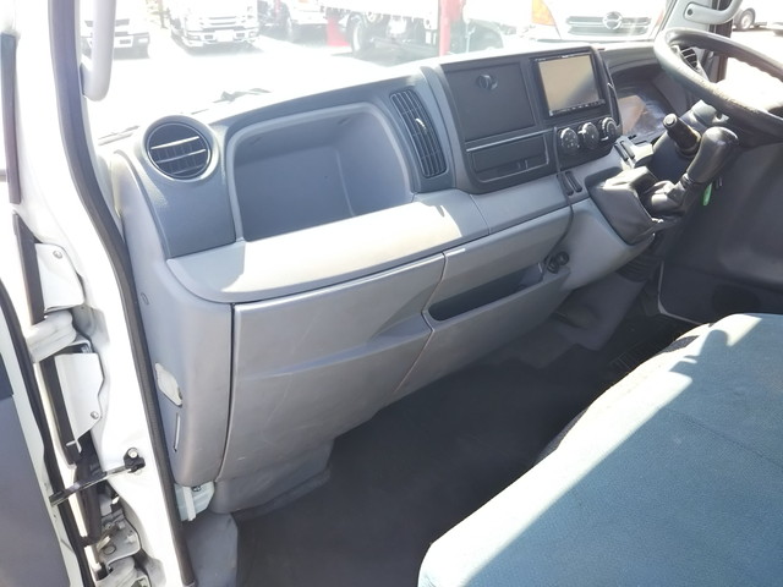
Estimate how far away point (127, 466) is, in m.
0.771
